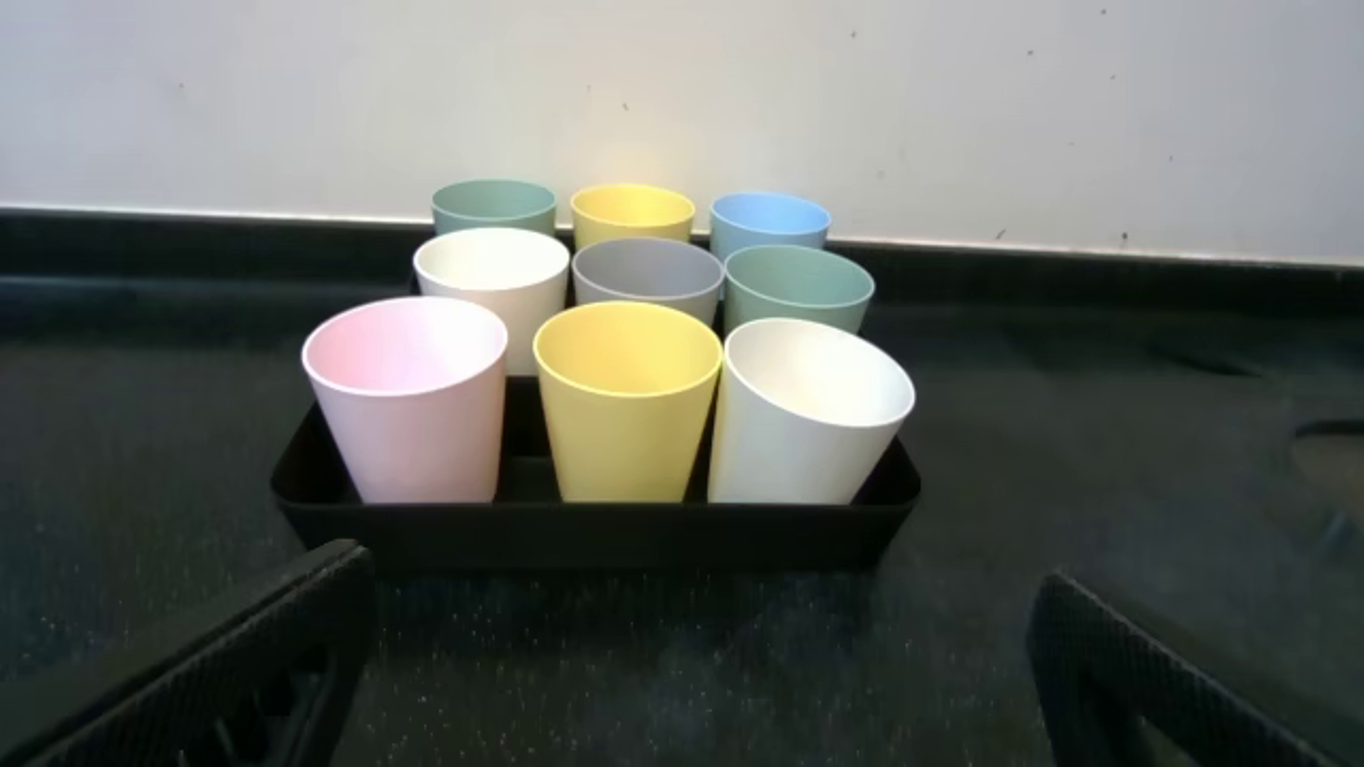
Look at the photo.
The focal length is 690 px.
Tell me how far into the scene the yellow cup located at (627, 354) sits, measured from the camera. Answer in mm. about 306 mm
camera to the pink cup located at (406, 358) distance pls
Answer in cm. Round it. about 29 cm
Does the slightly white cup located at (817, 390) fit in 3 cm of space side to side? no
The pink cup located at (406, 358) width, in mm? about 64 mm
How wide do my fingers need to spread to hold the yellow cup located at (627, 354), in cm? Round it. about 6 cm
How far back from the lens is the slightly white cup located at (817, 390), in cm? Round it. about 31 cm
